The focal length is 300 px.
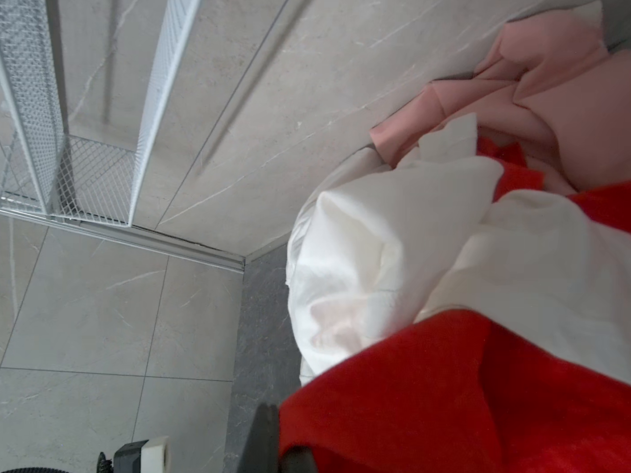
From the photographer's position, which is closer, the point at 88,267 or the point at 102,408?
the point at 102,408

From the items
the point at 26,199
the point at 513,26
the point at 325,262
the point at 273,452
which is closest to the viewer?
the point at 273,452

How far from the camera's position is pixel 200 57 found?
0.28m

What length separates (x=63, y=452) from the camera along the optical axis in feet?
1.60

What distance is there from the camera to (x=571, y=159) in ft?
0.73

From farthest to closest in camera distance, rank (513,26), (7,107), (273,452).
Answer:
(7,107) → (513,26) → (273,452)

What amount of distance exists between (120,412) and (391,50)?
0.73 meters

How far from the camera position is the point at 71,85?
30.2 centimetres

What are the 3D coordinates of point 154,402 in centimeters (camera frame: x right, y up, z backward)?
(-34.9, -33.8, -59.9)

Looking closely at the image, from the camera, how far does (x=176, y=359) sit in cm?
64.8

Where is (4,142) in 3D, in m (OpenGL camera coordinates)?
(-0.454, 0.129, -0.387)

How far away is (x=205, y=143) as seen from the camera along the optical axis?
391 mm

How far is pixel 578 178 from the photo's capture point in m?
0.22

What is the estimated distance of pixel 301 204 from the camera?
0.53 meters

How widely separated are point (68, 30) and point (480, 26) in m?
0.35

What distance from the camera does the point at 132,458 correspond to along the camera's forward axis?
9.80 inches

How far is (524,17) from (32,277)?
804mm

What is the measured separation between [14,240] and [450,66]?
770 mm

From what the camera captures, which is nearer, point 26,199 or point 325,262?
point 325,262

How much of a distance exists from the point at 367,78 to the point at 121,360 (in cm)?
66.4

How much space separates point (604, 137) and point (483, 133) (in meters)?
0.07

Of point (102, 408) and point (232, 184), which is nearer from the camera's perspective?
point (232, 184)

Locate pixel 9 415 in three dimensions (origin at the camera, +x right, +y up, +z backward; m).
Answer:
(-0.545, -0.299, -0.457)
